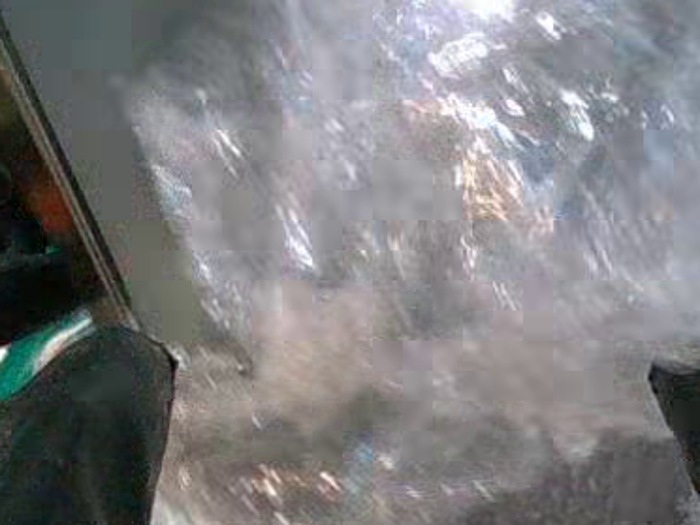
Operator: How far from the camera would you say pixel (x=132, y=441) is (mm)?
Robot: 83 mm
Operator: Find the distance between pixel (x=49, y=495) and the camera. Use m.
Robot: 0.067 m
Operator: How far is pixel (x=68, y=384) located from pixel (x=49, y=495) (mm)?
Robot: 15 mm
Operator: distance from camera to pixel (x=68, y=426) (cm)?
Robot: 7.3 cm
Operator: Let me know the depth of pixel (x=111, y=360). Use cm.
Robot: 10.1 cm
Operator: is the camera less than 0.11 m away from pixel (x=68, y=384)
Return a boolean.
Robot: true
